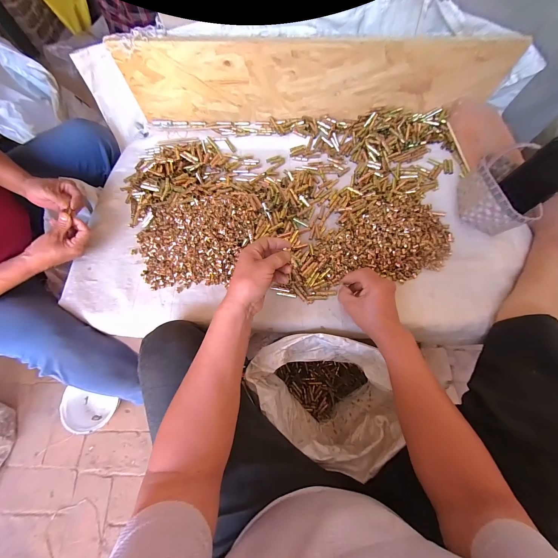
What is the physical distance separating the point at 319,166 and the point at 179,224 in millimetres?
379

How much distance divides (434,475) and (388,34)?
32.07 inches

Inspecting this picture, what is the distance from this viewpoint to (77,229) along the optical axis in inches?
20.43

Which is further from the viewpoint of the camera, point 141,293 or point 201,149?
point 201,149

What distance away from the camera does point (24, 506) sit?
73.1cm

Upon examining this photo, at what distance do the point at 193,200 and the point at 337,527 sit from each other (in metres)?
0.616

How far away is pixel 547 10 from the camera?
1.726 feet

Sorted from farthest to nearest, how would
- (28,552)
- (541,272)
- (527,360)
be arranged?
(28,552), (541,272), (527,360)

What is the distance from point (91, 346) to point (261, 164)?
57.9cm

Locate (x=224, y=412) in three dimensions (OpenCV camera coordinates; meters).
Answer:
(-0.074, 0.180, 0.342)

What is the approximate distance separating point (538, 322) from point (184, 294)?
0.614 meters

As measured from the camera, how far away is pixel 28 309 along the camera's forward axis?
0.437m

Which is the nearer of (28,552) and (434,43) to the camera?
(434,43)

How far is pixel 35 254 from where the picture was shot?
48.0 centimetres

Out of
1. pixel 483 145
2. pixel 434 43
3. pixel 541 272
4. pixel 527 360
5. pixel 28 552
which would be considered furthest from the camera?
pixel 28 552

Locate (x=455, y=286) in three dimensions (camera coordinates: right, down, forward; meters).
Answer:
(0.355, 0.015, 0.508)

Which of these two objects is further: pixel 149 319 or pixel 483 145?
pixel 483 145

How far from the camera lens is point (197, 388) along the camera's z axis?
33.1 centimetres

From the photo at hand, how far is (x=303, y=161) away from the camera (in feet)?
2.196

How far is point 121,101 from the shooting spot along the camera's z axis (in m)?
0.689

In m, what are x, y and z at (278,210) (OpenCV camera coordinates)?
(-0.001, -0.161, 0.594)

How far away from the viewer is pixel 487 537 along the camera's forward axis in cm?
25.9

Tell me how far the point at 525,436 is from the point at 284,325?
372mm
